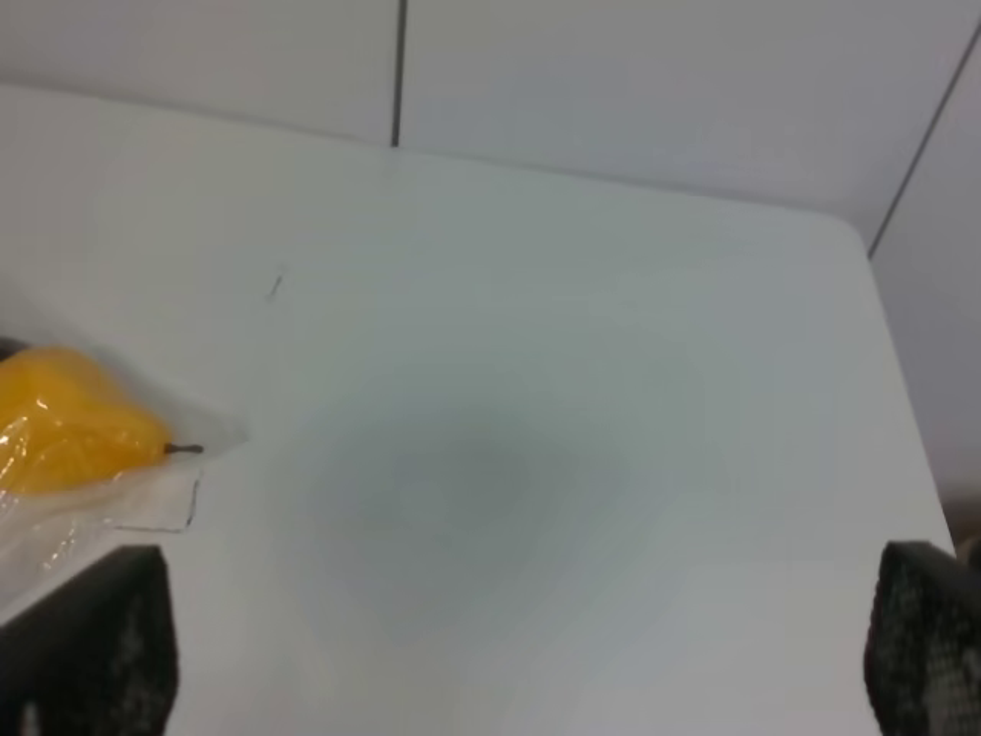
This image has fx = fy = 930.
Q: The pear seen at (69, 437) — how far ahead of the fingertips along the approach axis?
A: 0.332 metres
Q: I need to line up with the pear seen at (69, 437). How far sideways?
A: left: 0.206 metres
